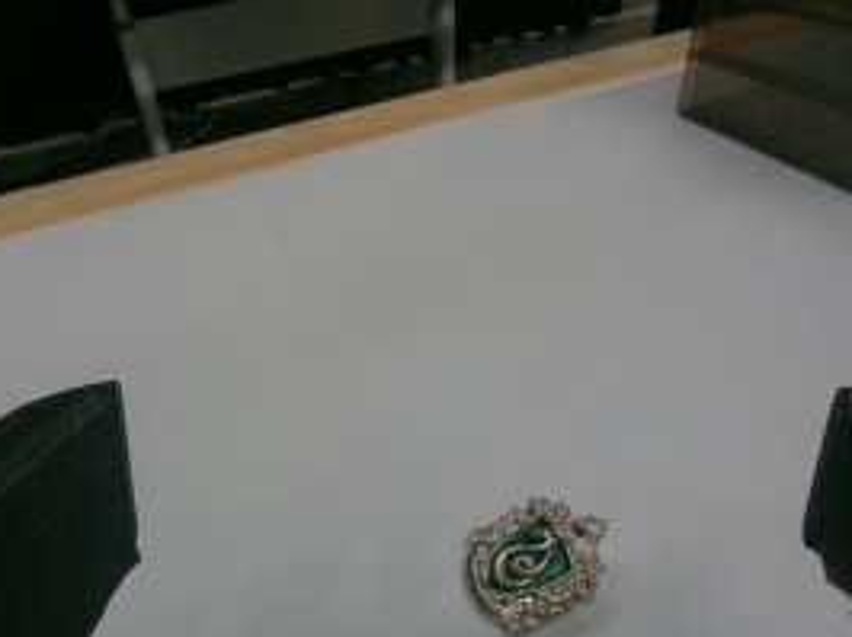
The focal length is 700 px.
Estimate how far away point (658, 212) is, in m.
0.333
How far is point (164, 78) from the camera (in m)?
1.573
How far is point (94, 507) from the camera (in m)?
0.080
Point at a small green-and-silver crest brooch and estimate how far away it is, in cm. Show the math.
Pixel: (533, 552)
Opposite edges: (476, 595), (605, 525)
Span in the image = sqrt((605 - 476)^2 + (595 - 525)^2) = 147 px
True span ≈ 4.0 cm
Depth = focal length * true span / span in the image = 700 * 4.0 / 147 = 19.0 cm
